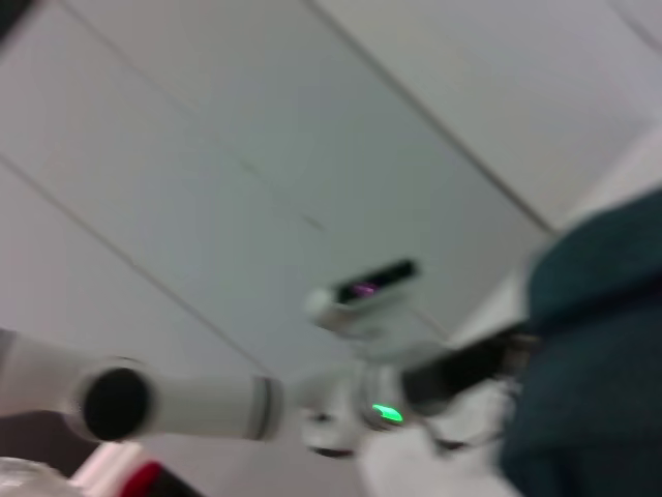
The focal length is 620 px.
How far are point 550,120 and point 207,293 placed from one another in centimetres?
81.0

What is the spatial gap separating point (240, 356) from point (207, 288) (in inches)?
7.02

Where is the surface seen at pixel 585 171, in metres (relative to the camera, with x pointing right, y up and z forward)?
(0.442, 0.144, 1.123)

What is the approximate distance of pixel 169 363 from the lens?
4.704 ft

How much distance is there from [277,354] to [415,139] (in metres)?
0.582

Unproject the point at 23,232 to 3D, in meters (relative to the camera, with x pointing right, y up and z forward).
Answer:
(-0.671, 0.042, 1.349)

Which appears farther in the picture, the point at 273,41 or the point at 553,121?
the point at 273,41

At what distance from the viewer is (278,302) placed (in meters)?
1.434

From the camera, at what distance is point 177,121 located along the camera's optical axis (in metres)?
1.343

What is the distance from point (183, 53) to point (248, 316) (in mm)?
586

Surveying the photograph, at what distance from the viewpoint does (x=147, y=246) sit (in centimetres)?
138.0

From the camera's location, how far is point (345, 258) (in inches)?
56.19

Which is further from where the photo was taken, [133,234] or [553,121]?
[133,234]

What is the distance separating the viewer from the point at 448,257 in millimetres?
1444

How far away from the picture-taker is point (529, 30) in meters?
0.829

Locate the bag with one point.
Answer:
(601, 341)

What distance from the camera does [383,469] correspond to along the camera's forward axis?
80.2 cm

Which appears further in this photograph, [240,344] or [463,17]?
[240,344]
